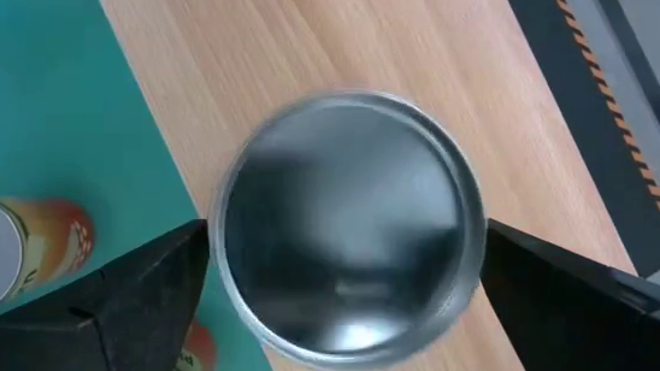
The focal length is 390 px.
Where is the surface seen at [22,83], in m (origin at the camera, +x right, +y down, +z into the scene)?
(-0.250, -0.082, 0.303)

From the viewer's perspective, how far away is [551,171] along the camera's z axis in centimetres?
21.4

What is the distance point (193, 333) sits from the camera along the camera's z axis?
29.3 centimetres

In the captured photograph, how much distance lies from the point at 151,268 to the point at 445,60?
7.15 inches

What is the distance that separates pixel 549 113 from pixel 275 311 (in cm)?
19.1

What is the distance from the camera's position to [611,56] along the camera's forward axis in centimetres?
136.2

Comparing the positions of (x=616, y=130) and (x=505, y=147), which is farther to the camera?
(x=616, y=130)

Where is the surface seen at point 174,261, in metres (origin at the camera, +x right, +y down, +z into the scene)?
(-0.033, 0.016, 0.083)

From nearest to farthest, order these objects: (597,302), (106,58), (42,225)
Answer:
(597,302)
(42,225)
(106,58)

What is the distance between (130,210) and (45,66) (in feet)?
0.45

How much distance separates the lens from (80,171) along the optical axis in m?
0.31

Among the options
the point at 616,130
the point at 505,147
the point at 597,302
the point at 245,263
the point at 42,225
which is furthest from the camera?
the point at 616,130

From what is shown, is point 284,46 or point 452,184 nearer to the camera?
point 452,184

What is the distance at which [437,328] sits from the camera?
100 mm

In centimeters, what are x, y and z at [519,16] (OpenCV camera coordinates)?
(61.5, -55.0, 127.8)

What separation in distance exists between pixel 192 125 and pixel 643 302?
173 millimetres

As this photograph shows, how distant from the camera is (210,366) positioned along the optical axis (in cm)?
28.9

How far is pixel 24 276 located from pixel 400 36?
250 mm

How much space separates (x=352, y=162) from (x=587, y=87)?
4.973 ft

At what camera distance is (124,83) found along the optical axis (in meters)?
0.32

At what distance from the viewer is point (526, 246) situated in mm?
90

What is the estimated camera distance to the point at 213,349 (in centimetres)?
31.0
